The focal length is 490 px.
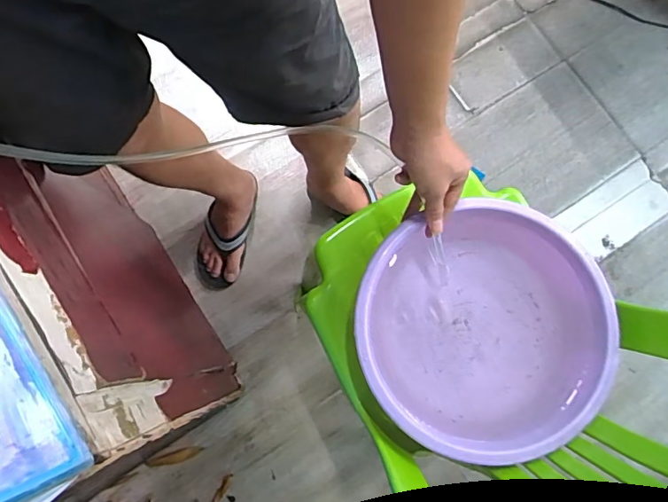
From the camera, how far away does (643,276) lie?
116.8 centimetres

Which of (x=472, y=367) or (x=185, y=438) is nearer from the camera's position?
(x=472, y=367)

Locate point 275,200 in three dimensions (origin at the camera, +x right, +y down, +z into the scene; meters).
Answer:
(-0.139, -0.120, 1.166)

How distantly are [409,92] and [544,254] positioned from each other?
0.33 metres

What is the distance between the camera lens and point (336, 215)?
1130 mm

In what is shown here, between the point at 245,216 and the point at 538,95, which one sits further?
the point at 538,95

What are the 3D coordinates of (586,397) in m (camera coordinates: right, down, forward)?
(0.312, 0.181, 0.610)

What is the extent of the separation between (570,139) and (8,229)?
1179 mm

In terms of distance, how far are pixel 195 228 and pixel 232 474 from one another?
544 millimetres

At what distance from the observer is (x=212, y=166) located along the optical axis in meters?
0.93

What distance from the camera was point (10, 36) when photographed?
1.389 feet

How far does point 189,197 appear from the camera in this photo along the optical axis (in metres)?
1.15

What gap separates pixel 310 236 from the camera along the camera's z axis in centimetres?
113.6

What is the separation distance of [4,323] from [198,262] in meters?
0.78

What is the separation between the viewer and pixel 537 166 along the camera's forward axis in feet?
3.80

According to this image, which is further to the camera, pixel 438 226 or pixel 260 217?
pixel 260 217

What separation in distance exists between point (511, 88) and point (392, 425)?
3.051ft

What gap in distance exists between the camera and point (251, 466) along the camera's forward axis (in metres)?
1.04

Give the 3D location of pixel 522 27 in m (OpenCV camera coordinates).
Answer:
(0.490, -0.580, 1.285)

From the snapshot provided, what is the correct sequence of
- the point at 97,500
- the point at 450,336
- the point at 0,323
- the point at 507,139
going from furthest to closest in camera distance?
the point at 507,139 > the point at 97,500 > the point at 450,336 > the point at 0,323

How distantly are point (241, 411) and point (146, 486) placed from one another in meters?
0.24

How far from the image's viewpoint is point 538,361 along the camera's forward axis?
666mm

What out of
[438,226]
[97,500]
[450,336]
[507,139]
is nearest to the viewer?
[438,226]
